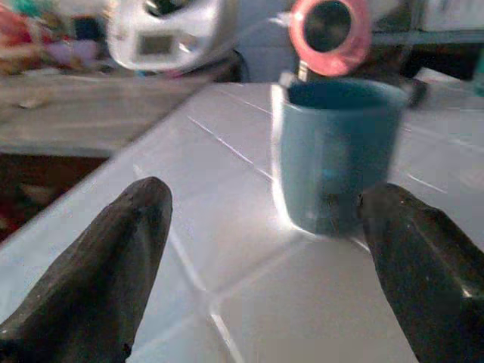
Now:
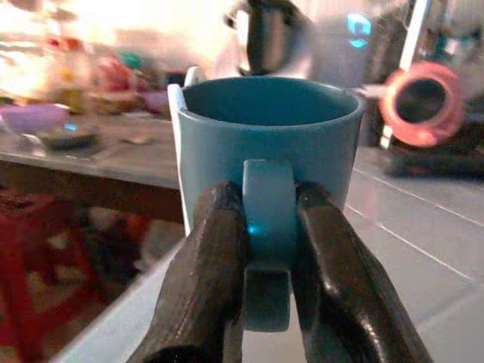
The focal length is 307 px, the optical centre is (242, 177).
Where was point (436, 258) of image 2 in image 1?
hidden
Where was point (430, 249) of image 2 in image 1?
hidden
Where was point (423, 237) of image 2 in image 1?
hidden
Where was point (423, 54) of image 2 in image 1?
out of view
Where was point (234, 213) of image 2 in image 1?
on the gripper
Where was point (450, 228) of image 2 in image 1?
hidden
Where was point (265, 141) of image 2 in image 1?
moved
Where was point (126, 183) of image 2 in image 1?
[8, 155]
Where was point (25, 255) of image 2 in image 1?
out of view
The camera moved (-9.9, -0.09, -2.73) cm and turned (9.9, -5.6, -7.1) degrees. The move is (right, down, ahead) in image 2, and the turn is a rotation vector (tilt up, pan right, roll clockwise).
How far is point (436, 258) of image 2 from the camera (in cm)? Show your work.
In image 1: hidden, so can't triangulate
Depth by eye ≈ 25.6 cm
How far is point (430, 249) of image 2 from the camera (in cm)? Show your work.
In image 1: hidden, so can't triangulate
Depth by eye ≈ 26.8 cm
